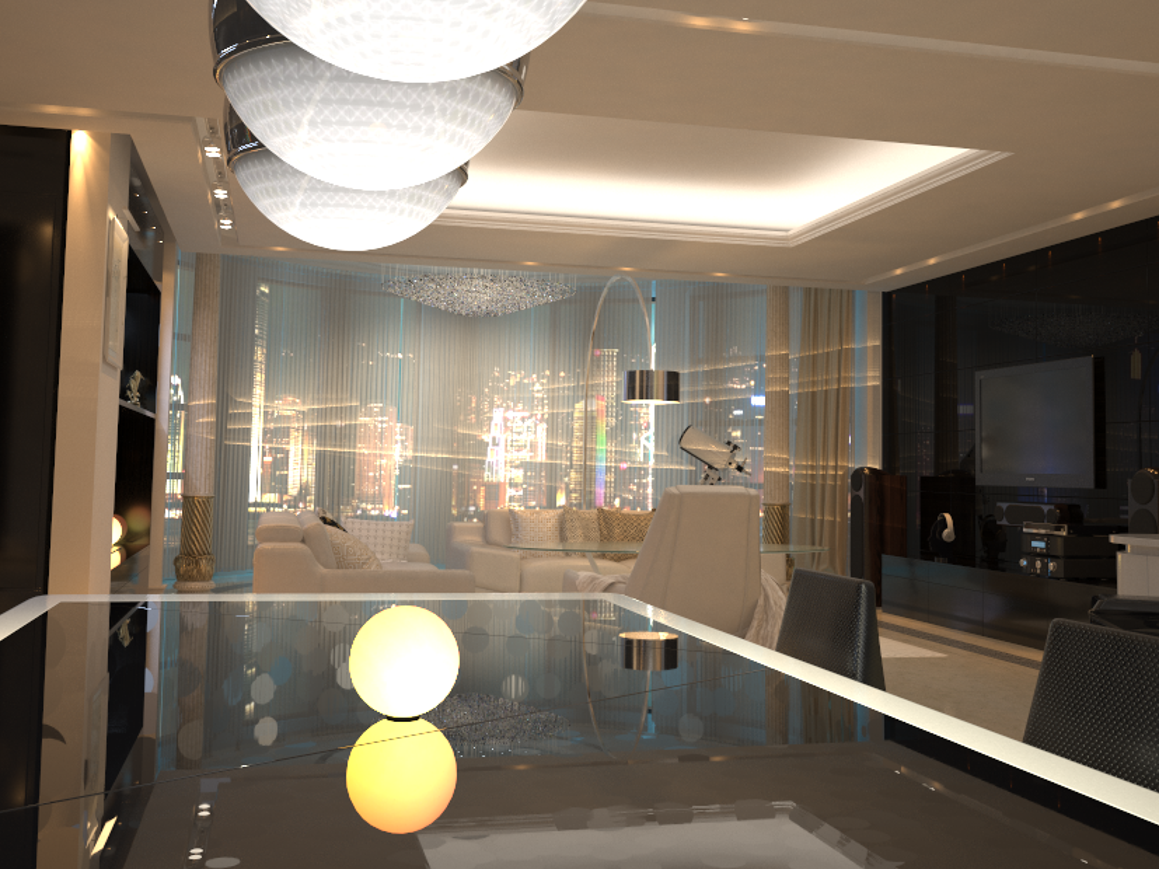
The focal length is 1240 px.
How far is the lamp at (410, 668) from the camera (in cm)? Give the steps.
Opposite edges: (403, 605), (403, 718)
Real size ≈ 13.1 cm
Size in the image = 718 - 605 = 113 px
Depth = focal length × real size / size in the image = 1240 × 13.1 / 113 = 143.8 cm
